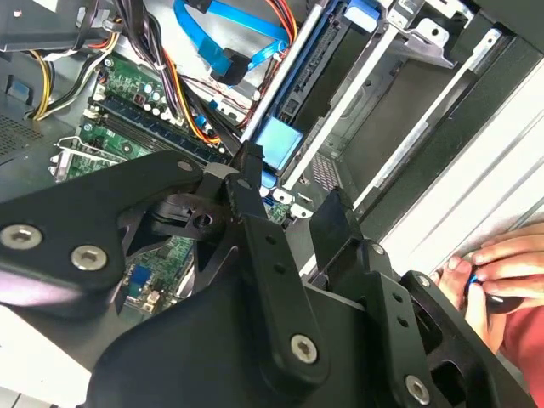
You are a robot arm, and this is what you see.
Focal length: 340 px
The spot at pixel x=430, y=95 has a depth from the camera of 21.5 cm.
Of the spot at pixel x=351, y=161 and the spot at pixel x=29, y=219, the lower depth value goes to the spot at pixel x=29, y=219.
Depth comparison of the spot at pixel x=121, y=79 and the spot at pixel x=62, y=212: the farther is the spot at pixel x=121, y=79.
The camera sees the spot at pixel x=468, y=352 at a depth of 9.1 cm.
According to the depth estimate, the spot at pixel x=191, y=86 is 28.3 cm from the camera.
